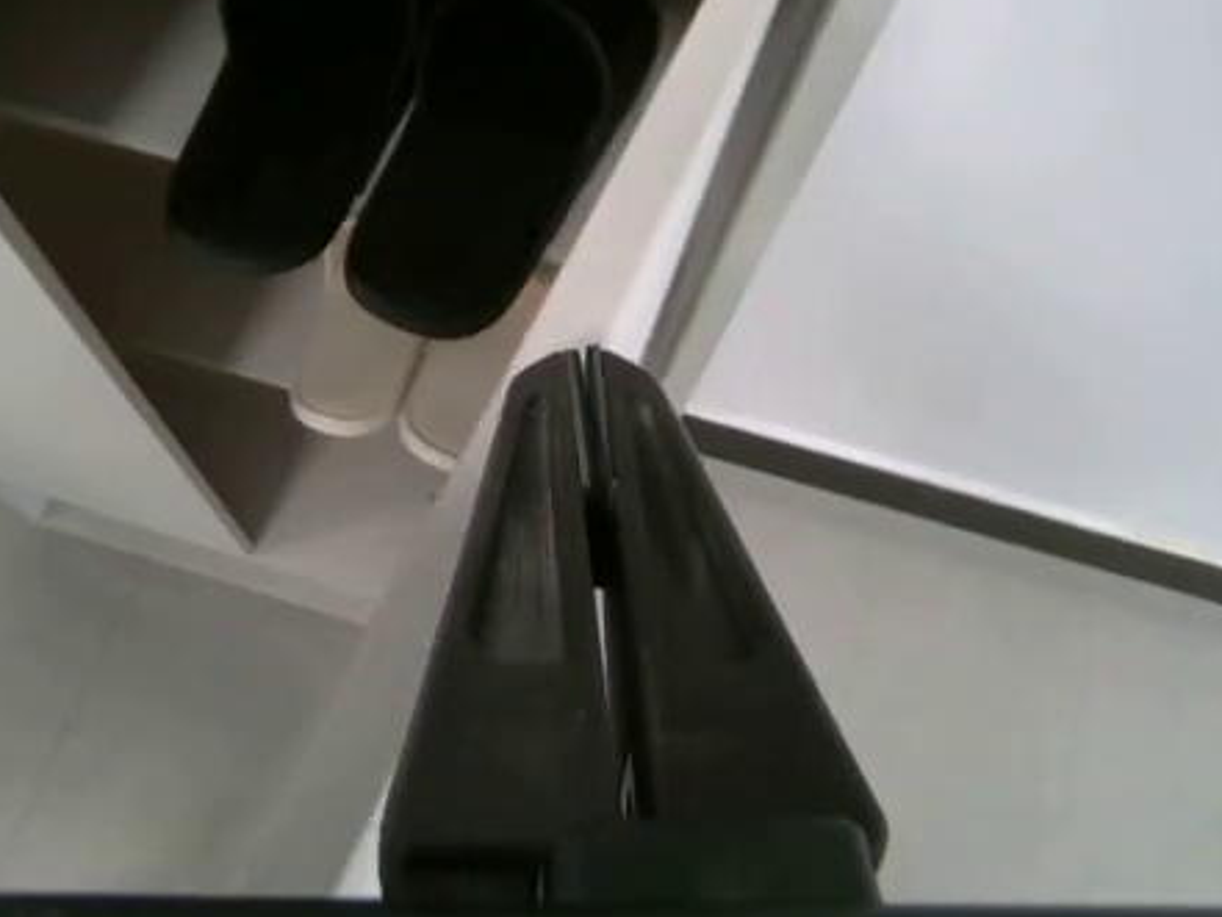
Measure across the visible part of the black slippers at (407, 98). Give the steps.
True size: about 18.8 cm
Edge pixels: (228, 34), (593, 165)
Size in pixels = sqrt((593 - 228)^2 + (165 - 34)^2) = 388 px
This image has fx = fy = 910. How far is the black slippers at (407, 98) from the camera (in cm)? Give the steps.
Depth = focal length * true size / size in pixels = 910 * 18.8 / 388 = 44.1 cm
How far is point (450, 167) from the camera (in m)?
0.416
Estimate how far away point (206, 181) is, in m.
0.416
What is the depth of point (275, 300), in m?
0.666
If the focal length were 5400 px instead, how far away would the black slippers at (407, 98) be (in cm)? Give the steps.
Depth = focal length * true size / size in pixels = 5400 * 18.8 / 388 = 261.6 cm
